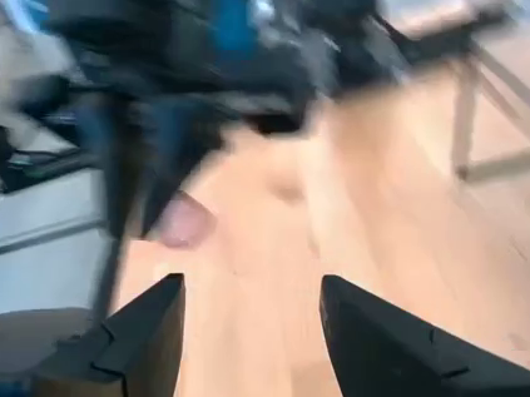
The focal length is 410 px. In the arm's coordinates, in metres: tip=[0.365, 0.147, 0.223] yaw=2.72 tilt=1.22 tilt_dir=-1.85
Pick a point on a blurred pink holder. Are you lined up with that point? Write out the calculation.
Blurred pink holder: pixel (187, 224)
Spot straight below the gripper: below the image
Gap right in the image ≈ -0.134 m
Gap up in the image ≈ 0.298 m
Image right, in the arm's axes = (cos(yaw), sin(yaw)) = (cos(2.72), sin(2.72)) = (-0.912, 0.409)
Image up, in the arm's axes = (-sin(yaw), cos(yaw)) = (-0.409, -0.912)
Move = gap right × image right + gap up × image up = -0.134 × (-0.912, 0.409) + 0.298 × (-0.409, -0.912) = (0.000, -0.327) m
Target = tip + move = (0.365, 0.147) + (0.000, -0.327) = (0.365, -0.180) m
Length of the move = √(0.000² + (-0.327)²) = 0.327 m
Lined up (within 0.02 m)? 0.327 ≥ 0.02, so no
